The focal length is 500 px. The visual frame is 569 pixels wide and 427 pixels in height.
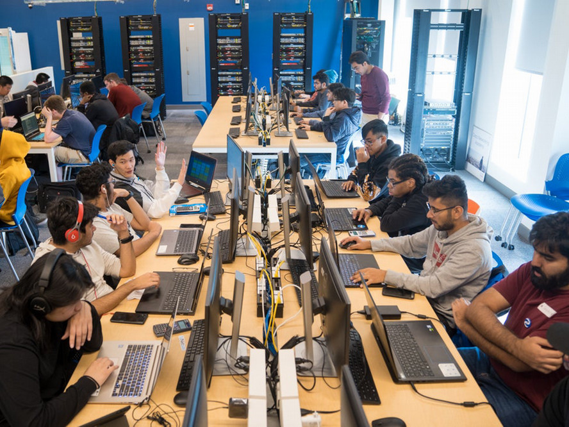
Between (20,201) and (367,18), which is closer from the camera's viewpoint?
(20,201)

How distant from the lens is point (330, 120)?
5.80m

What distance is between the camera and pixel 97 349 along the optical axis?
6.95 ft

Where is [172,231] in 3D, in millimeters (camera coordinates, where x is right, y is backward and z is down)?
(-758, -3374, 123)

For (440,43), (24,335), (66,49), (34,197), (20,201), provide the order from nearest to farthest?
1. (24,335)
2. (20,201)
3. (34,197)
4. (440,43)
5. (66,49)

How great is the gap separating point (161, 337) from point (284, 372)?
2.83ft

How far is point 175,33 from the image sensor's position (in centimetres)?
1115

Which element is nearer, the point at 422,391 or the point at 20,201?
the point at 422,391

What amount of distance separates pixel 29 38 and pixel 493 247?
1104 centimetres

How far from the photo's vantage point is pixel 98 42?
10.1 m

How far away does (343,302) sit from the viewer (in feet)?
5.45

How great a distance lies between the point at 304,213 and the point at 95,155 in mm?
4271

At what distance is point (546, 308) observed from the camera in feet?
6.77

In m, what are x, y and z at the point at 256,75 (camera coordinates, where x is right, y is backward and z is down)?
(-0.64, -11.56, -3.18)

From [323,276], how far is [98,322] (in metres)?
0.97

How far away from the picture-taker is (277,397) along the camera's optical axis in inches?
68.6

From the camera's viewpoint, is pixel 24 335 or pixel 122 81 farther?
pixel 122 81

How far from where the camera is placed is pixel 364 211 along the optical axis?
3.65 m

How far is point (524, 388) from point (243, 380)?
1.15 meters

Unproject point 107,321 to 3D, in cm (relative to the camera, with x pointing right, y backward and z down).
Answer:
(-84, -235, 51)

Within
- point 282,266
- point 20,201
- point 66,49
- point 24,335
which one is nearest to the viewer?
point 24,335

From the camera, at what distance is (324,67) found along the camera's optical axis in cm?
1149

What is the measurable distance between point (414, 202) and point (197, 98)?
9073 millimetres
